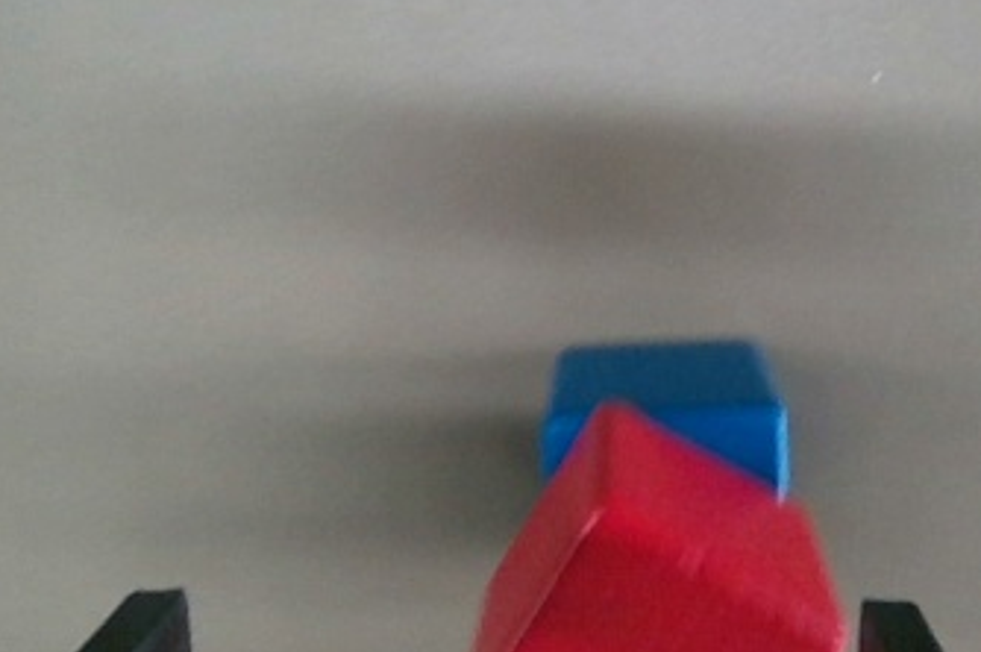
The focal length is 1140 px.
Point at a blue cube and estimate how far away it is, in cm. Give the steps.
Location: (668, 397)
Edges: (547, 399), (788, 417)
Apparent size = √((788 − 547)² + (417 − 399)²) = 242 px
Physical size ≈ 5.1 cm
Distance = focal length × physical size ÷ apparent size = 1140 × 5.1 ÷ 242 = 24.0 cm
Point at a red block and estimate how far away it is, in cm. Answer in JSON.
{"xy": [659, 629], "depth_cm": 18.0}
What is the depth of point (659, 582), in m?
0.178
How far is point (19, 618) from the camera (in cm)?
29.1
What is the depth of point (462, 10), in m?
0.261
